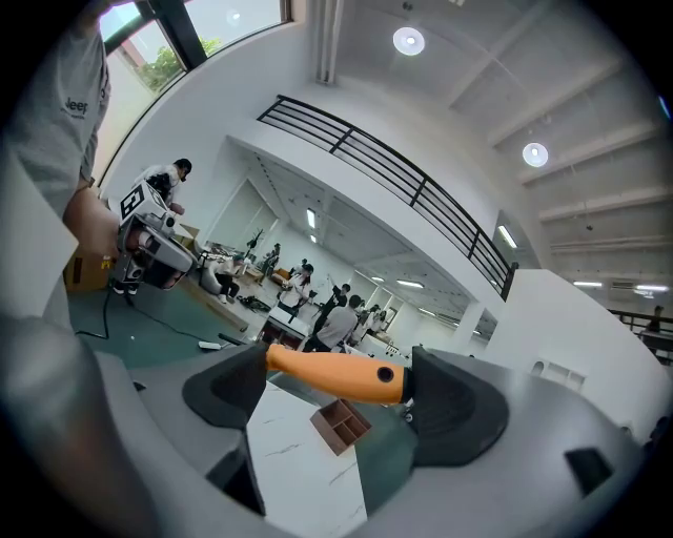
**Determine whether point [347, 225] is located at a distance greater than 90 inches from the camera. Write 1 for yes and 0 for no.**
1

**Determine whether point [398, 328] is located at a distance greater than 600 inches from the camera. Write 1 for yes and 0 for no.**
0

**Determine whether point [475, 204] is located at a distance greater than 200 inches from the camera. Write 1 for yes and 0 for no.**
0

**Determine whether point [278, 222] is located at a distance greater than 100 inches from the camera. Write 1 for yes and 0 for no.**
1

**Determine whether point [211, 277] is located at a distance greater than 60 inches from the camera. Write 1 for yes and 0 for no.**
1

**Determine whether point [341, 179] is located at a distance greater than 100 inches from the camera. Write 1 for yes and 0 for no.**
0

